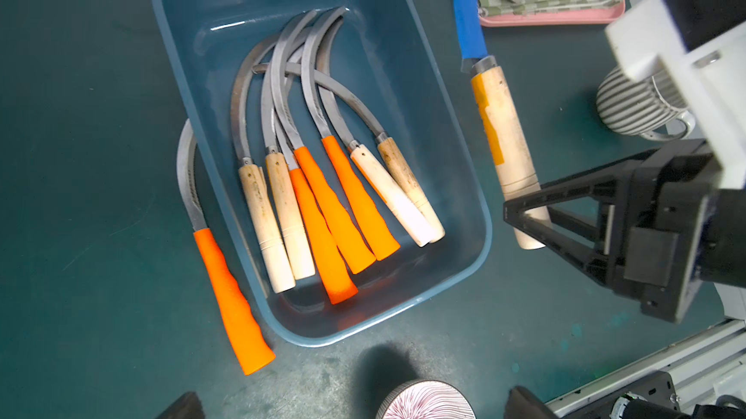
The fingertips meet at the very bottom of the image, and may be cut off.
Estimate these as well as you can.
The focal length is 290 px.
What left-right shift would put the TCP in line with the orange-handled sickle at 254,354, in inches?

3.5 inches left.

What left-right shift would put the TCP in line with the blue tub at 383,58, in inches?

1.9 inches right.

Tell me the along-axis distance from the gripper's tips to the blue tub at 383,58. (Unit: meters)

0.350 meters.

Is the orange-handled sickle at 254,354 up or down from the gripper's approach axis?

Down.

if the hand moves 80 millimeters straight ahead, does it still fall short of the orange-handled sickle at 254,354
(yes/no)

Yes.

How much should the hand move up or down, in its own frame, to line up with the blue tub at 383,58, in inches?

5.0 inches up.

